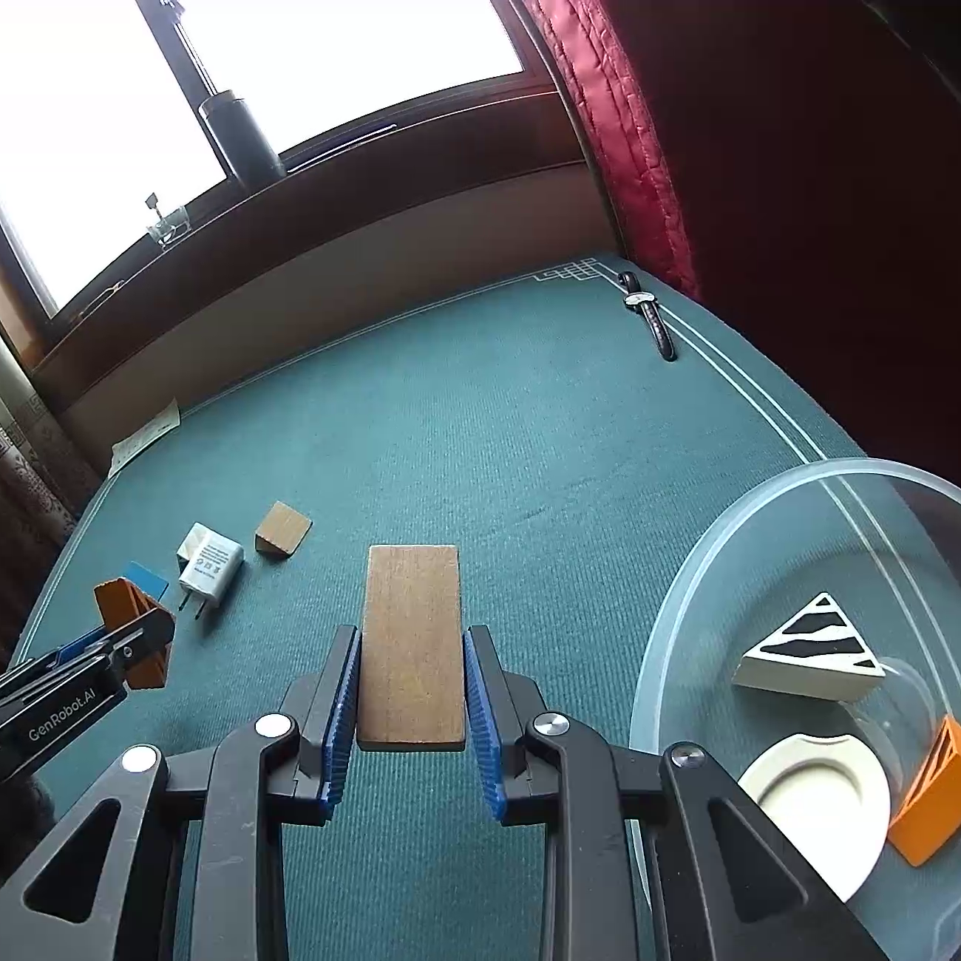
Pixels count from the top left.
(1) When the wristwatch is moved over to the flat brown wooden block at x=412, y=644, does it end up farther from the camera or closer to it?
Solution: closer
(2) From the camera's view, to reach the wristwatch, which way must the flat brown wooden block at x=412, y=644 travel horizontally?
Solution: right
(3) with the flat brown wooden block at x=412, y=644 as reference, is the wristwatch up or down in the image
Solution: up
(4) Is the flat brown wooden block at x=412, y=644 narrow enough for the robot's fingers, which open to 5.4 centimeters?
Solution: Yes
